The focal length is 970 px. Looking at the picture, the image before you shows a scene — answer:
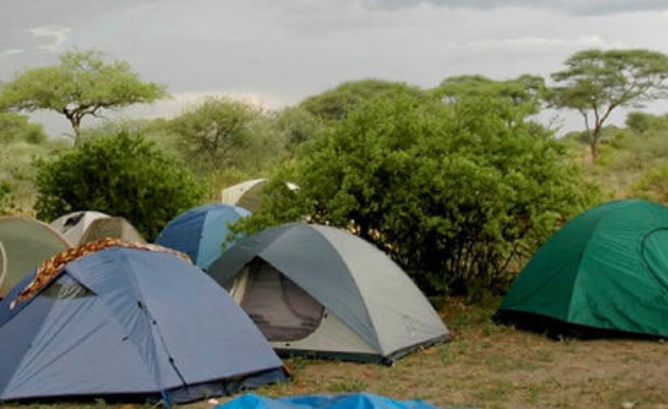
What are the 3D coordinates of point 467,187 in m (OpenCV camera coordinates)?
(1.61, -0.21, 11.82)

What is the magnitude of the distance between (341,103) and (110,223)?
1139 inches

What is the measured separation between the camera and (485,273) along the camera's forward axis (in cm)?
1308

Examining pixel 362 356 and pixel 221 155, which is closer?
pixel 362 356

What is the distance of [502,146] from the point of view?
1226 cm

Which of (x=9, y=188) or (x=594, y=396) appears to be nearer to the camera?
(x=594, y=396)

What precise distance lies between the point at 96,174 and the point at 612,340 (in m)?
11.0

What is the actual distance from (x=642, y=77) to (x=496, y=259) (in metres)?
30.5

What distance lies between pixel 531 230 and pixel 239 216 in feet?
17.3

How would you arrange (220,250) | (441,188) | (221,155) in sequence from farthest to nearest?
(221,155), (220,250), (441,188)

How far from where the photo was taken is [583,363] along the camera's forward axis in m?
9.11

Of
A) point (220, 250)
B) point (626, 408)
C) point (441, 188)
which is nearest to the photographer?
point (626, 408)

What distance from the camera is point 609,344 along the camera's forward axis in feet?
32.4

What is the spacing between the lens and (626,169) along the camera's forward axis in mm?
32868

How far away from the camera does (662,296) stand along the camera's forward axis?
10003 millimetres

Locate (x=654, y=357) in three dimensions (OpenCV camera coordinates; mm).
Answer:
(2976, 1426, 9231)

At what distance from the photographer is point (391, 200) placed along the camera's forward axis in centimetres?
1215

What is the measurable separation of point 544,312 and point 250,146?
94.7ft

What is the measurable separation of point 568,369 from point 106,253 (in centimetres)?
426

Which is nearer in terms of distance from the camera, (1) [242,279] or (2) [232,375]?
(2) [232,375]

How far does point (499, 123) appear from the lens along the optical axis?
12417 millimetres

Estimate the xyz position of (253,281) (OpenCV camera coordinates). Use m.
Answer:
(-0.82, 0.79, 9.96)

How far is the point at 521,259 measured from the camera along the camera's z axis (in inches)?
523
